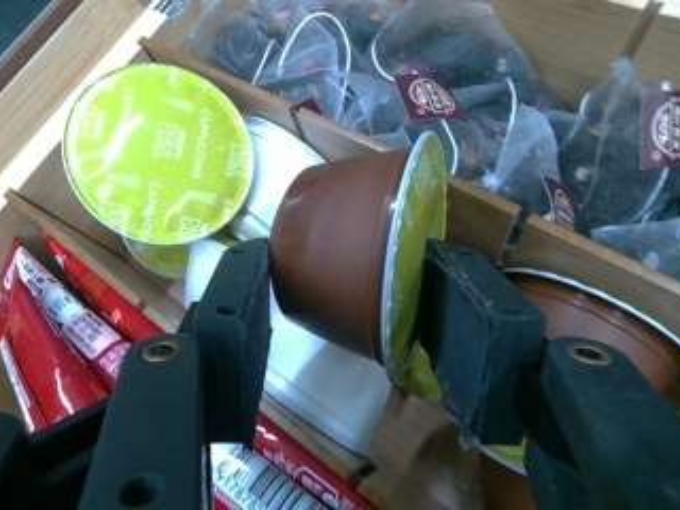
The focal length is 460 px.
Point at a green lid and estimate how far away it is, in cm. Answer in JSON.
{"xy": [158, 154], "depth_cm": 13.0}
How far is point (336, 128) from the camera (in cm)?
13.1
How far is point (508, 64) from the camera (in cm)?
14.7
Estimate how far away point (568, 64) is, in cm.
14.4
